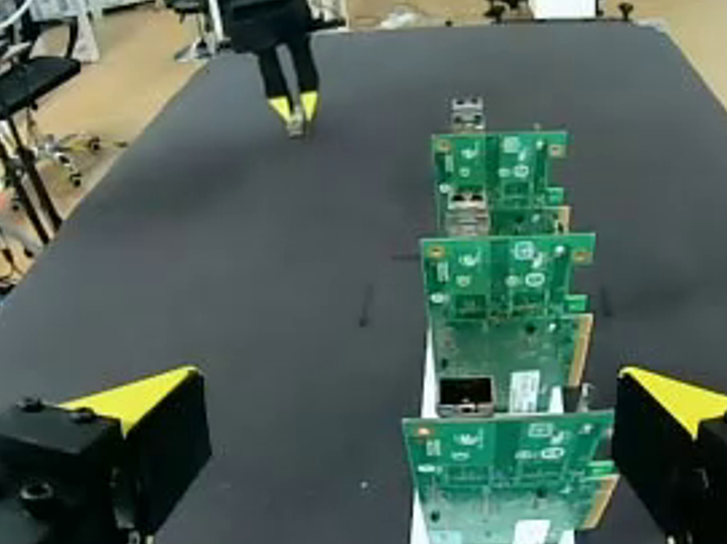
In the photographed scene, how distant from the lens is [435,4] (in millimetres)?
2760

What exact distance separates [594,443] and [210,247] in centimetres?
37.3

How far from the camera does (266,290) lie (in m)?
0.418

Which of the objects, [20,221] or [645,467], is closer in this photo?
[645,467]

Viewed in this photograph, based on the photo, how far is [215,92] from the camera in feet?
2.304

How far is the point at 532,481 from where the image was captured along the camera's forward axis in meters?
0.173

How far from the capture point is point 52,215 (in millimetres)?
1537

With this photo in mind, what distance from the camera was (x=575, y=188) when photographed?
449mm

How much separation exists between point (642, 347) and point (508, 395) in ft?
0.392

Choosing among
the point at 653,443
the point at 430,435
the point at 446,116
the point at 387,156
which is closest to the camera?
the point at 653,443

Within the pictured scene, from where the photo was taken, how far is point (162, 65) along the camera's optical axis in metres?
2.971

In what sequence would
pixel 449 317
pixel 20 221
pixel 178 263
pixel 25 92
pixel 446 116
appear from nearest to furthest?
pixel 449 317, pixel 178 263, pixel 446 116, pixel 25 92, pixel 20 221

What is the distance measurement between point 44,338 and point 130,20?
4374mm

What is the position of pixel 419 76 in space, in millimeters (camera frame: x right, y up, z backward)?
(66, 234, -649)

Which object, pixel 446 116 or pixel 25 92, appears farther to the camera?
pixel 25 92

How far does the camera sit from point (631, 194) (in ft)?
1.417

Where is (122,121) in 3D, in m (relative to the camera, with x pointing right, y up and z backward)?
(-1.186, 0.680, -2.504)

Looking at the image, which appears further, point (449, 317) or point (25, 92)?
point (25, 92)

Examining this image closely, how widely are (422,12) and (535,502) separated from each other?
287.1 centimetres

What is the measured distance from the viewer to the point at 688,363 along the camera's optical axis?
30.6cm

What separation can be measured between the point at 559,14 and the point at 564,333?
227.4cm

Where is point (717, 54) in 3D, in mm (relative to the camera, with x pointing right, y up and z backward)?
(1620, 957, -2089)

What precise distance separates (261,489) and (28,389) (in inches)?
8.21
